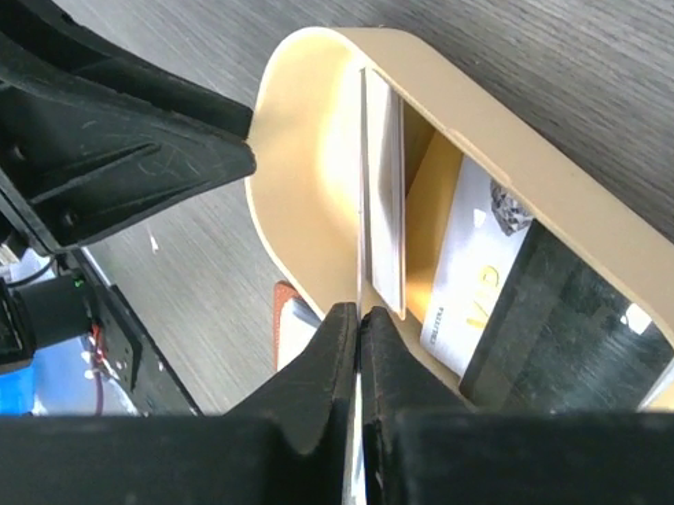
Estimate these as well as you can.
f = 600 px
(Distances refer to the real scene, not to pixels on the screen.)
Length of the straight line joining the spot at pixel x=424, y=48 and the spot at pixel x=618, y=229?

Looks like 9.2 centimetres.

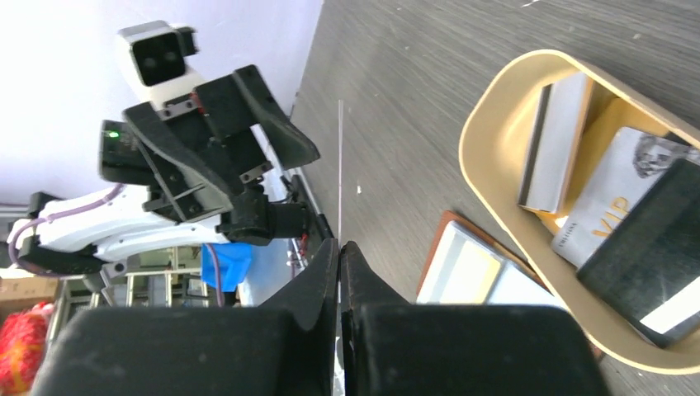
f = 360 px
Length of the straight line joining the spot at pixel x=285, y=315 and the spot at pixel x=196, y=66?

Looks like 76.7 centimetres.

